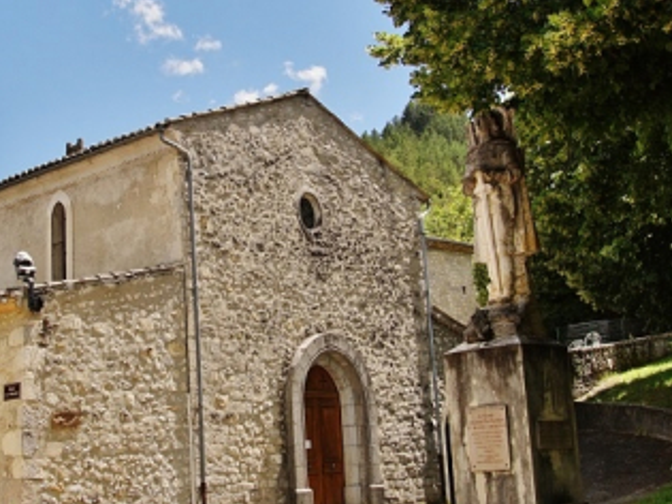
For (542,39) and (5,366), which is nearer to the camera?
(542,39)

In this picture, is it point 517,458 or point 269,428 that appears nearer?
point 517,458

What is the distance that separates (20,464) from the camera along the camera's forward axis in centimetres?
1398

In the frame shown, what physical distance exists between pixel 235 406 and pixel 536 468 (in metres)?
8.60

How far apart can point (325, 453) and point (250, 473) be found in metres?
2.25

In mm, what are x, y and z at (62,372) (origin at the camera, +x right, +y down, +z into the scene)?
(-3909, 1722, 14560)

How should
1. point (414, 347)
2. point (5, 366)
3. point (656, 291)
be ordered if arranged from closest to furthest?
point (5, 366), point (414, 347), point (656, 291)

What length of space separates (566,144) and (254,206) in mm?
7009

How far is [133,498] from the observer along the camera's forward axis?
1526 centimetres

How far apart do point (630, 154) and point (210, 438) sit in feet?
25.7

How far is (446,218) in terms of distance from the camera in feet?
247

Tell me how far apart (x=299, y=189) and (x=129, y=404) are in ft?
19.2

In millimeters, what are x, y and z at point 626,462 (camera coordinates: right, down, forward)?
(5724, 4151, 21371)

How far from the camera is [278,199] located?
18985mm

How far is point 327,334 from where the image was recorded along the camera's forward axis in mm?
19327

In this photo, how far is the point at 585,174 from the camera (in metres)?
14.7

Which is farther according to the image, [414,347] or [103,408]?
[414,347]

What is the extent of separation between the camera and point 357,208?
20707 millimetres

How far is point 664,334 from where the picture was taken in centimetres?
3770

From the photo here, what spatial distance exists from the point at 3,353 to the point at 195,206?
4287 millimetres

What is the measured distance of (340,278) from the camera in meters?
20.0

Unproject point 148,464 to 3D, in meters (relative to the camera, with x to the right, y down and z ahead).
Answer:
(-2.84, 3.19, 15.55)

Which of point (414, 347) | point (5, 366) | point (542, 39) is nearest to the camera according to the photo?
point (542, 39)
